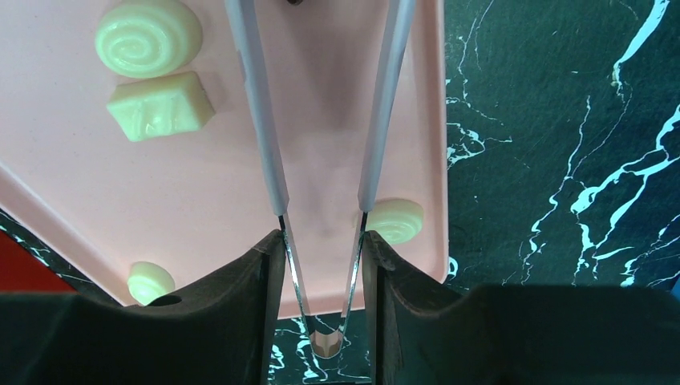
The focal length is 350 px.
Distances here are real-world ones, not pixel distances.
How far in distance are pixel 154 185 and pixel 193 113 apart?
0.063 m

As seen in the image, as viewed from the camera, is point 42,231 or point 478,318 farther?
point 42,231

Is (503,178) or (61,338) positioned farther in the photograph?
(503,178)

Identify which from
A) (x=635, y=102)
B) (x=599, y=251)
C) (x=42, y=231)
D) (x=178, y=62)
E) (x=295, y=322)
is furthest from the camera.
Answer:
(x=295, y=322)

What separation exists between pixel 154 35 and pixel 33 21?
0.161 ft

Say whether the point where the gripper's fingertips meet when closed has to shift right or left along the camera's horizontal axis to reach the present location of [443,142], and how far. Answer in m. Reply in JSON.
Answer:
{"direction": "right", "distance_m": 0.054}

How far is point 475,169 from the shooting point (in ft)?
0.595

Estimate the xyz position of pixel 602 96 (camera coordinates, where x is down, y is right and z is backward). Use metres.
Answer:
(-0.045, 0.118, -0.155)

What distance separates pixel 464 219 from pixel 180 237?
171 millimetres

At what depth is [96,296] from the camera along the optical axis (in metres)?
0.255

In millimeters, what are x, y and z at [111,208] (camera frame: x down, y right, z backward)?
(7, -128, -191)

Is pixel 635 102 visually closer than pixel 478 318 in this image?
No

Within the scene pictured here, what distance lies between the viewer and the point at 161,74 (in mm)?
132

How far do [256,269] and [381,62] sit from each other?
0.306ft

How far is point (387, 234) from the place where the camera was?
0.623ft

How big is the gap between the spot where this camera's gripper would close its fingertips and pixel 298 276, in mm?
95

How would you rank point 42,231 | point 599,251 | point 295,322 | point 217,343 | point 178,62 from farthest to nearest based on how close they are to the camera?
point 295,322, point 599,251, point 42,231, point 178,62, point 217,343

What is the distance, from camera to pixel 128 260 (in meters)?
0.222

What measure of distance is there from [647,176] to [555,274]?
9.1 centimetres

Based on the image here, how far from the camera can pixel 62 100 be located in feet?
0.484

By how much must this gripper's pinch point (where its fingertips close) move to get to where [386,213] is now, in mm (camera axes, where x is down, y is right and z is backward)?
(-8, 32, -37)

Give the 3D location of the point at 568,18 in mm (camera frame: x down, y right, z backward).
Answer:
(-68, 87, -132)

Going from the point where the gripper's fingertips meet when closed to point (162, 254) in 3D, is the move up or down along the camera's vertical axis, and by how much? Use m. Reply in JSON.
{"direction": "down", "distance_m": 0.019}

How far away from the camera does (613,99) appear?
0.510 ft

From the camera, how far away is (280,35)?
0.432 ft

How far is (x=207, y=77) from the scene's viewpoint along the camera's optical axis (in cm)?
14.2

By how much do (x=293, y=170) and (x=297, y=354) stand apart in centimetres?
22.4
